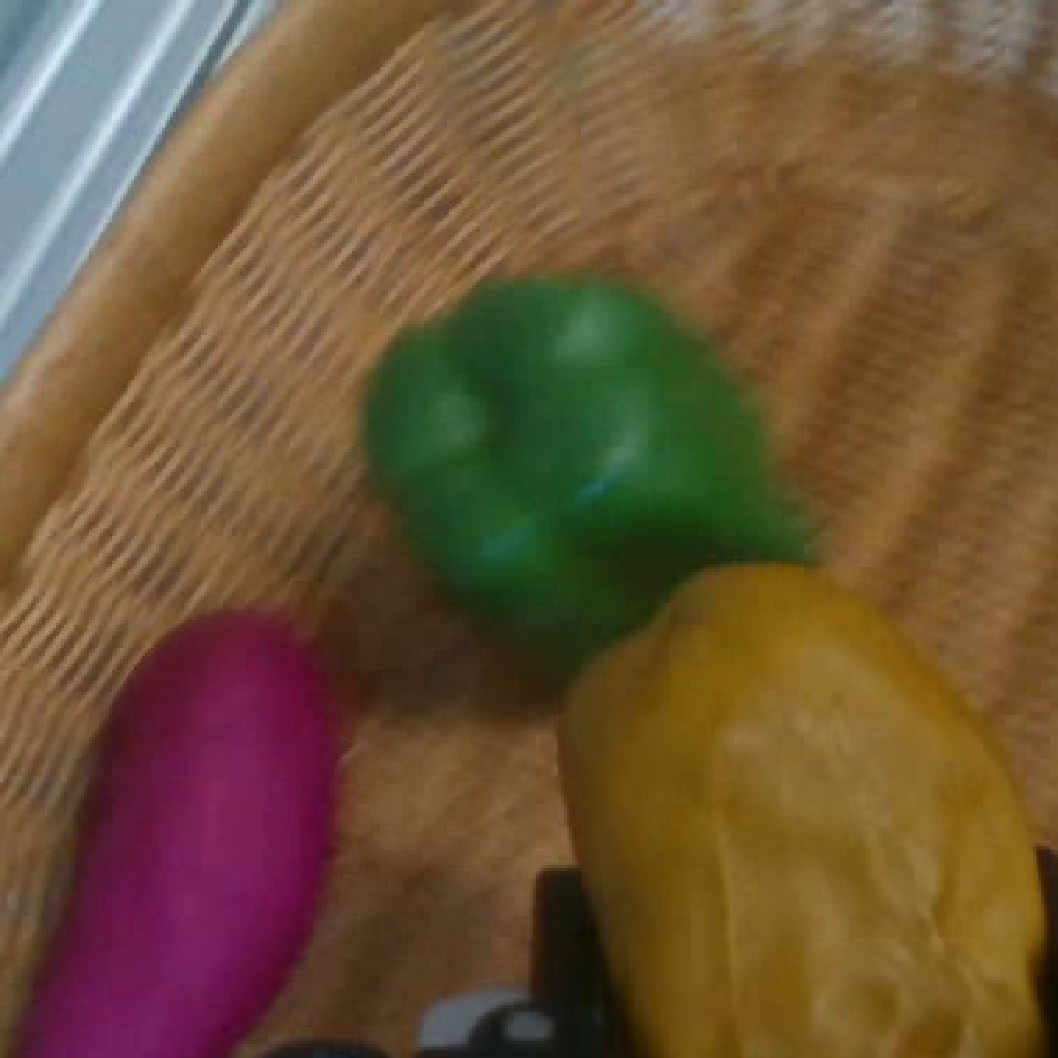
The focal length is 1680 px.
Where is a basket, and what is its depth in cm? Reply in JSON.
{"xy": [1051, 311], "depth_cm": 36.3}
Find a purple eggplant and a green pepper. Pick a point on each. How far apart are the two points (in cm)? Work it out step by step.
Purple eggplant: at (188, 880), depth ≈ 29.9 cm
Green pepper: at (562, 462), depth ≈ 29.2 cm
Offset across the image ≈ 9.9 cm
Depth offset = 29.9 - 29.2 = 0.7 cm
Straight-line distance = sqrt(offset across the image^2 + depth offset^2) = sqrt(9.9^2 + 0.7^2) = 9.9 cm
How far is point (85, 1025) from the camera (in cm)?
29.1
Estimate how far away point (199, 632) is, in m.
0.330
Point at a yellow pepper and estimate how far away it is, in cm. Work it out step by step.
Pixel: (813, 880)
Opposite edges: (602, 925), (1036, 863)
Apparent size = sqrt((1036 - 602)^2 + (925 - 863)^2) = 438 px
Physical size ≈ 4.3 cm
Depth = focal length * physical size / apparent size = 1680 * 4.3 / 438 = 16.5 cm
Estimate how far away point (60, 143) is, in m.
0.419
